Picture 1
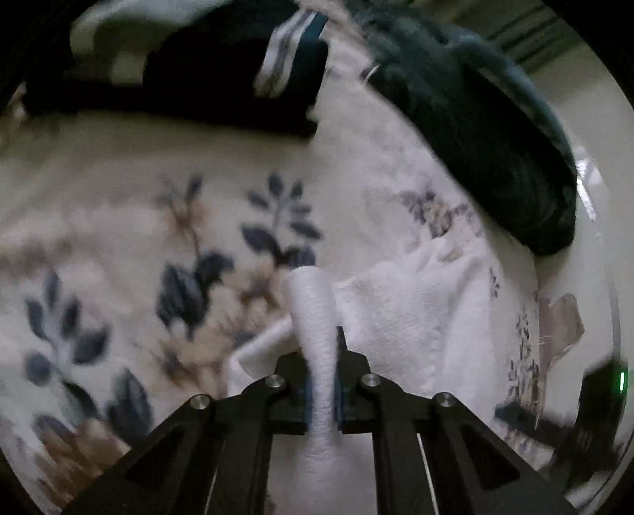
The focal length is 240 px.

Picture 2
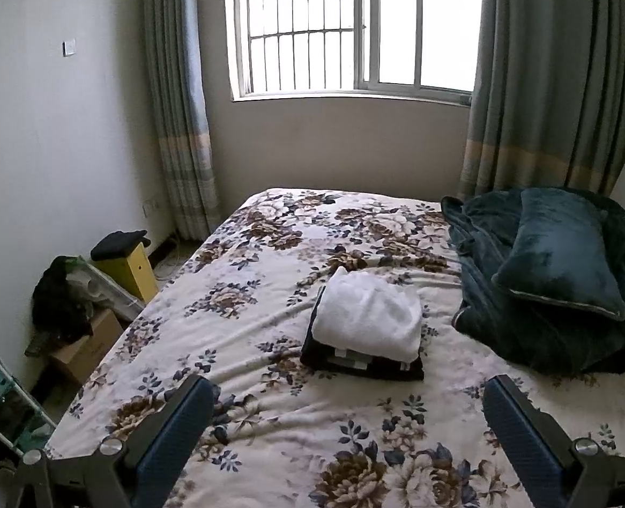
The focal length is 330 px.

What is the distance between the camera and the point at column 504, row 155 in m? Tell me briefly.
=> The depth is 1.371m.
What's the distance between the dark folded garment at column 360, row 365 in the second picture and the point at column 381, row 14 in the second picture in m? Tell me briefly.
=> It's about 1.742m.
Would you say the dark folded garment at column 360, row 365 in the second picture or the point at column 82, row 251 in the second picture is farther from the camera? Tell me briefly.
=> The point at column 82, row 251 in the second picture is more distant.
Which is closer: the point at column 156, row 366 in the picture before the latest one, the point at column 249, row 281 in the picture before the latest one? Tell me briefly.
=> It's the point at column 156, row 366 in the picture before the latest one.
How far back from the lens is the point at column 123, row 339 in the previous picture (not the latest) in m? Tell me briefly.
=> Estimated at 0.095m.
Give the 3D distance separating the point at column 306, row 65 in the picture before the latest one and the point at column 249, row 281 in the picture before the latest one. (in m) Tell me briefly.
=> Somewhere around 0.176m.
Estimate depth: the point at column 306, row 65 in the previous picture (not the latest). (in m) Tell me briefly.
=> Its depth is about 0.143m.
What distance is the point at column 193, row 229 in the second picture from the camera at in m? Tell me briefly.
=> It's 2.168m away.
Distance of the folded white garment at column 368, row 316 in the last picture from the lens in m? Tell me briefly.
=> It's about 0.769m away.
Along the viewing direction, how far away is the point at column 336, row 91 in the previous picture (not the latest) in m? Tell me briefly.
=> The depth is 0.260m.
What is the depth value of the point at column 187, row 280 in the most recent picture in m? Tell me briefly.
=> 1.156m from the camera.
